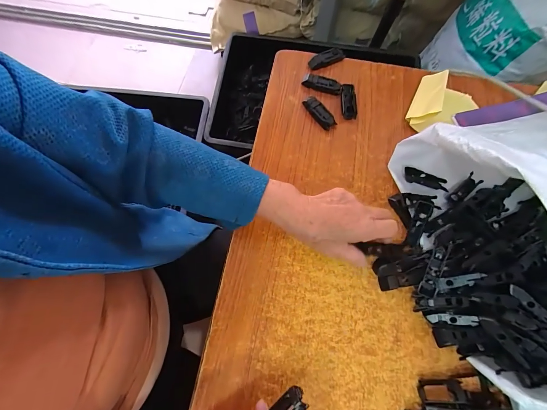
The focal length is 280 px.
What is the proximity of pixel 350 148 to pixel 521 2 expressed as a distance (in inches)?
20.65

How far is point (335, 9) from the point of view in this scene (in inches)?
42.38

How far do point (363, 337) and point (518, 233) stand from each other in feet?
0.79

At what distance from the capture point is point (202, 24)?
1395 millimetres

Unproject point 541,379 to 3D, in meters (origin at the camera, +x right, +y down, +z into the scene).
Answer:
(0.285, 0.186, 0.294)

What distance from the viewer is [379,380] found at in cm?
31.9

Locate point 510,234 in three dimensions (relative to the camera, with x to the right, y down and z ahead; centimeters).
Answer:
(30.7, 3.9, 35.8)

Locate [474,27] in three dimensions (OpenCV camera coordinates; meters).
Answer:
(0.481, -0.426, 0.663)

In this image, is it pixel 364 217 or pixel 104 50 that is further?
pixel 104 50

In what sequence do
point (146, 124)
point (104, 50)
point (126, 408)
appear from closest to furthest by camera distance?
point (146, 124) → point (126, 408) → point (104, 50)

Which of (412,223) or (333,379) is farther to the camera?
(412,223)

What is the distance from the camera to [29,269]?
0.17 meters

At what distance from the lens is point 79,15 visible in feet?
4.49

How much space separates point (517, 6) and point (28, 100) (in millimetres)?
837

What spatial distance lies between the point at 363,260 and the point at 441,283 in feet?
0.30

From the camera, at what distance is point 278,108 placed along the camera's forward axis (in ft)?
1.45

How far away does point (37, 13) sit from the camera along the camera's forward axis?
1369mm

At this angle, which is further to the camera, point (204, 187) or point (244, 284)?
point (244, 284)

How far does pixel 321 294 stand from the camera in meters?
0.35

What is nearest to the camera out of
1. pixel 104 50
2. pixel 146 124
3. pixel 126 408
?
pixel 146 124

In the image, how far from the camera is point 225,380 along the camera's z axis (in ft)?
1.04

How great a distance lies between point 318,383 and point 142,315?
8.73 inches

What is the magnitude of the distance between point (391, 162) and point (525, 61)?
0.50 m
